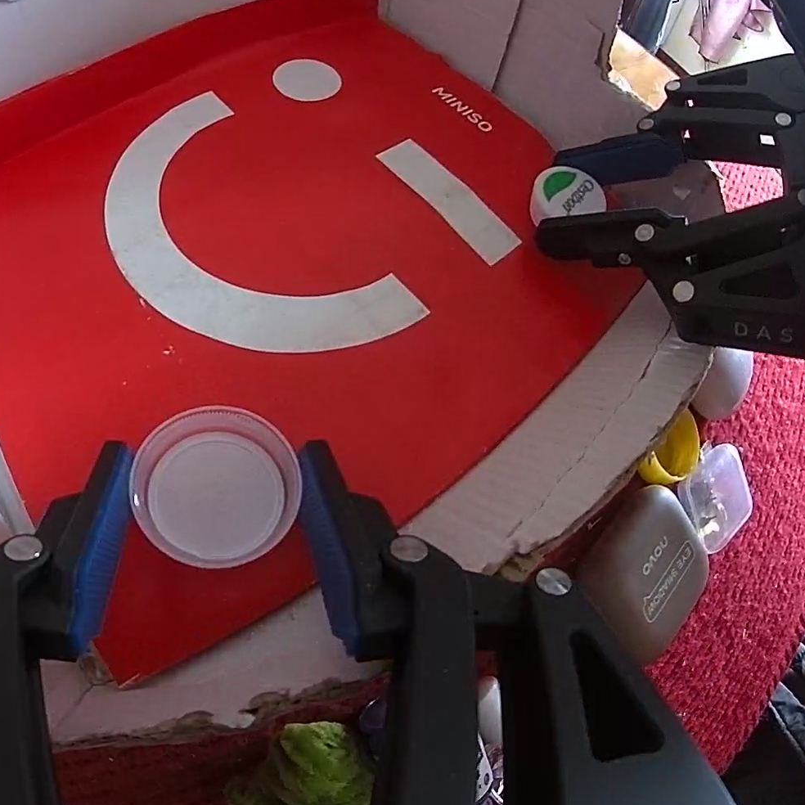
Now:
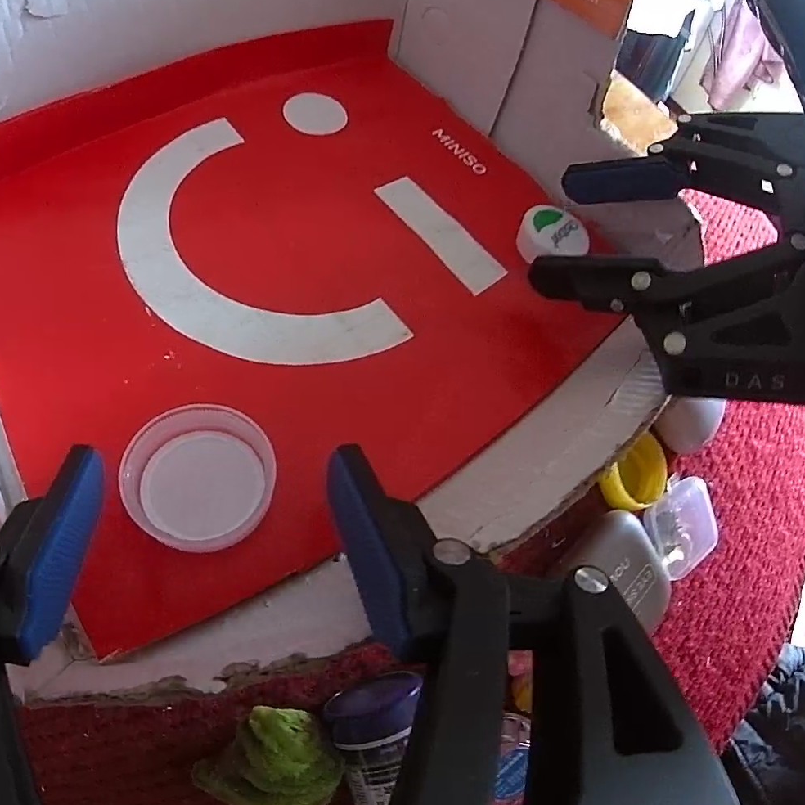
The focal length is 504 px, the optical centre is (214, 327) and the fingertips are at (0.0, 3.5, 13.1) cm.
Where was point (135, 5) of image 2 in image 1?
out of view
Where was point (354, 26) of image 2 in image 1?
out of view
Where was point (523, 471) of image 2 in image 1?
[559, 456]
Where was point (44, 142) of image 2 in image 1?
[22, 132]
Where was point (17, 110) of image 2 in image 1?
out of view
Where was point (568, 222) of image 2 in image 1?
[584, 183]
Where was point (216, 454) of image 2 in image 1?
[225, 458]
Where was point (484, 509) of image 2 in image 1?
[521, 501]
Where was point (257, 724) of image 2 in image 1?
[289, 745]
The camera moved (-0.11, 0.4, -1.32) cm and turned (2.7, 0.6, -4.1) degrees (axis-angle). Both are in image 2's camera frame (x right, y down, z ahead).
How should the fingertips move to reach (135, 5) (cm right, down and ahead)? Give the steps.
Same point in image 1: out of view, so can't triangulate
Depth: about 18.4 cm
Right of the camera: about -3.4 cm
Down from the camera: about -14.0 cm
From the fingertips = (right, down, depth) - fingertips = (-3.4, -14.0, 18.4) - (0.0, 3.5, 13.1) = (-3.4, -17.5, 5.3) cm
Is that point where the fingertips would close? no
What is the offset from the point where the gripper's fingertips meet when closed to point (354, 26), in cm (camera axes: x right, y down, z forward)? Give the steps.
Same point in image 1: out of view, so can't triangulate
Depth: about 23.8 cm
Right of the camera: about 7.8 cm
Down from the camera: about -16.9 cm
From the fingertips = (right, down, depth) - fingertips = (7.8, -16.9, 23.8) - (0.0, 3.5, 13.1) = (7.8, -20.4, 10.7) cm
Is that point where the fingertips would close? no
